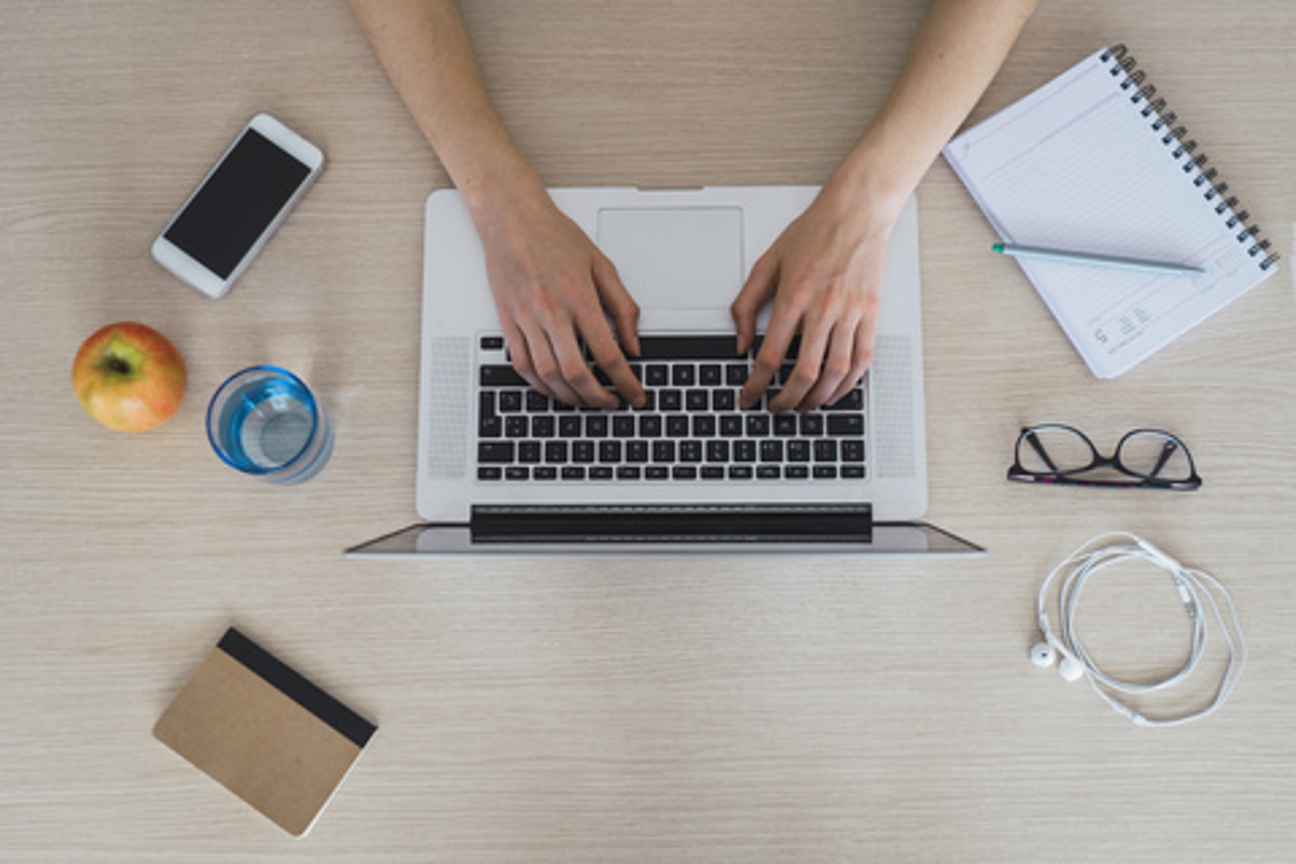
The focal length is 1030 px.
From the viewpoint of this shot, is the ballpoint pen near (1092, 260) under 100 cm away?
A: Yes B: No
A

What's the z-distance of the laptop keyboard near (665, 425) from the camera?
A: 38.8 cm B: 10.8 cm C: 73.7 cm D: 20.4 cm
C

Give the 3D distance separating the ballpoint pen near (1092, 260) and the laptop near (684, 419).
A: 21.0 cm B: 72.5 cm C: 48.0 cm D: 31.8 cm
D

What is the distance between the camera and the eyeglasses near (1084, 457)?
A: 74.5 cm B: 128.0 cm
A

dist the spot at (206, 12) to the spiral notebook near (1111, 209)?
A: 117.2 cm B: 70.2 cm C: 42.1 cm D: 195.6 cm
B

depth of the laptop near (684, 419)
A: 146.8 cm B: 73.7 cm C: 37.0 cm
B

